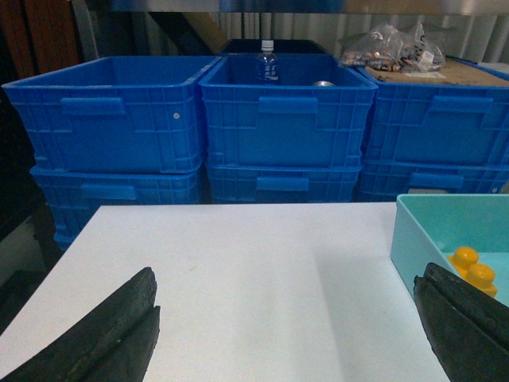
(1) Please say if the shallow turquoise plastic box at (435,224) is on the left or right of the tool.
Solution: Right
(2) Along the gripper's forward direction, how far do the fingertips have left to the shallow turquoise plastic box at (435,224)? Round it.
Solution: ~12 inches
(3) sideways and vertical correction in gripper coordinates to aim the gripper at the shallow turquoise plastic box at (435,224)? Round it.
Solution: 10 inches right, then 8 inches down
